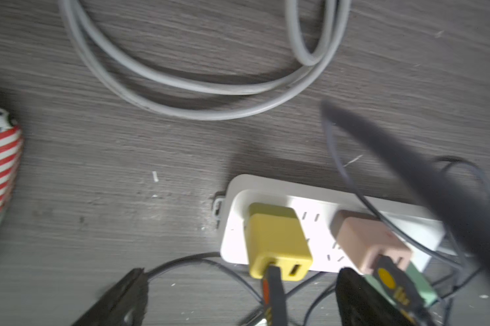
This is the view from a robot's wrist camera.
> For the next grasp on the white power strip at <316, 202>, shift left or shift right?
Right.
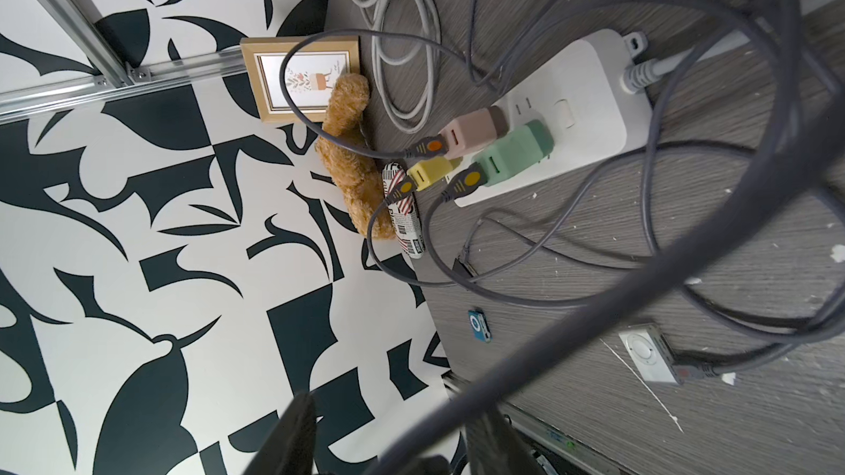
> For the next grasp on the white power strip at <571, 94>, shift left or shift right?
Right.
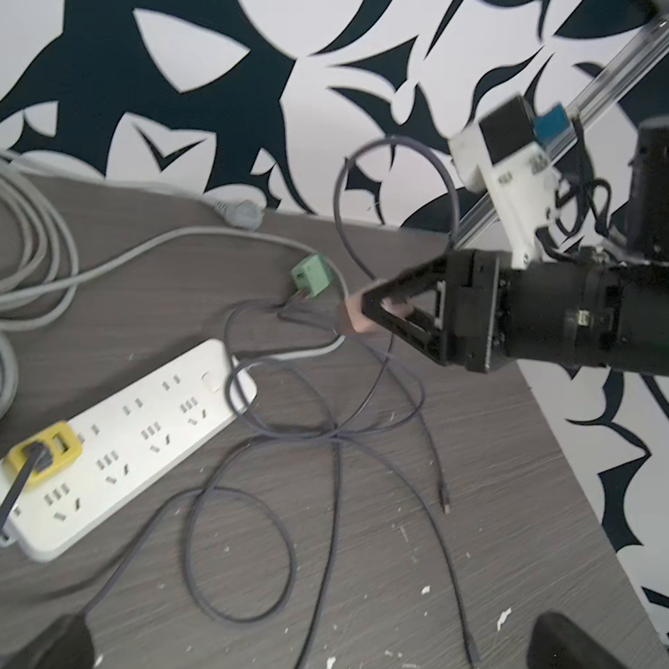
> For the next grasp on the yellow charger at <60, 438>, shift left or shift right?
Left.
